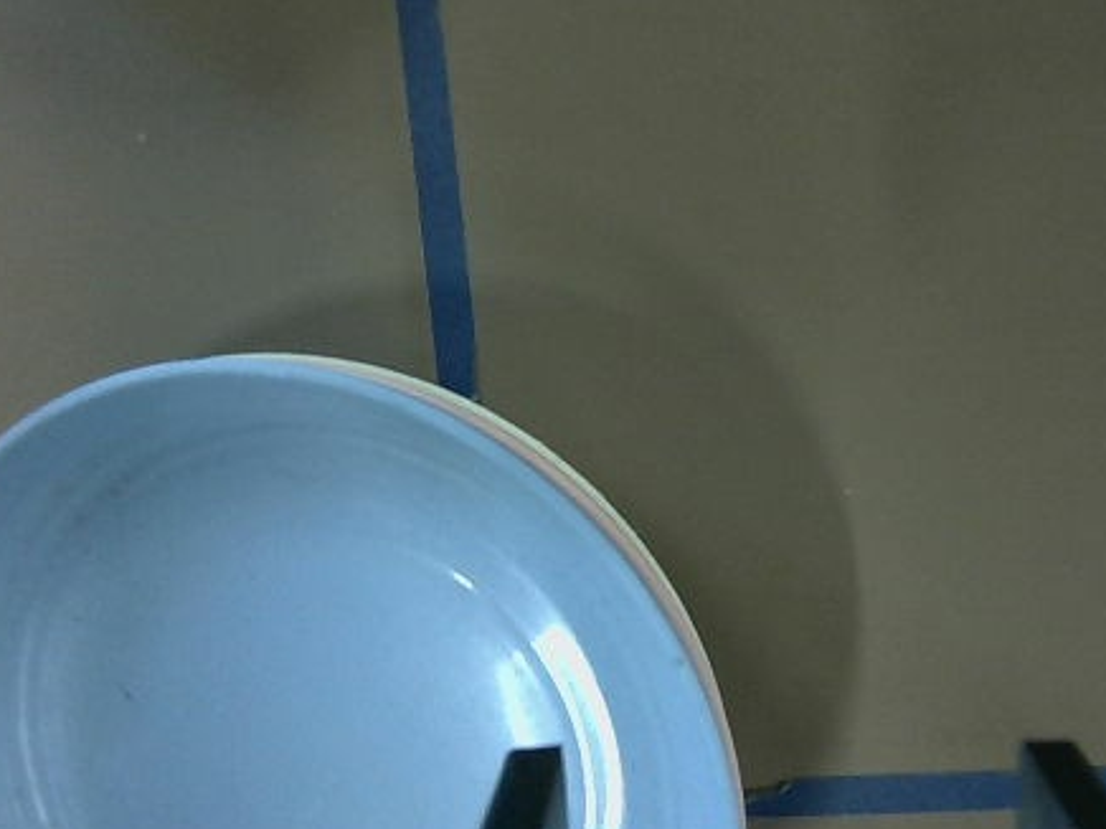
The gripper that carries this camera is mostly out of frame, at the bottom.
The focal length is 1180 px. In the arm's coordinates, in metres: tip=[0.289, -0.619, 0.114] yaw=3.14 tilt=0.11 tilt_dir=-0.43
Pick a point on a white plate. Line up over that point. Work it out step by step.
White plate: pixel (237, 619)
Going straight down, the gripper lands at: (804, 590)
Gap right in the image ≈ -0.136 m
Gap up in the image ≈ -0.005 m
Image right, in the arm's axes = (cos(yaw), sin(yaw)) = (cos(3.14), sin(3.14)) = (-1.000, 0.002)
Image up, in the arm's axes = (-sin(yaw), cos(yaw)) = (-0.002, -1.000)
Move = gap right * image right + gap up * image up = -0.136 * (-1.000, 0.002) + (-0.005) * (-0.002, -1.000) = (0.136, 0.005) m
New position = tip + move = (0.289, -0.619) + (0.136, 0.005) = (0.425, -0.614) m
Length of the move = sqrt(0.136^2 + 0.005^2) = 0.136 m
Already lined up (within 0.02 m)? 0.136 >= 0.02, so no
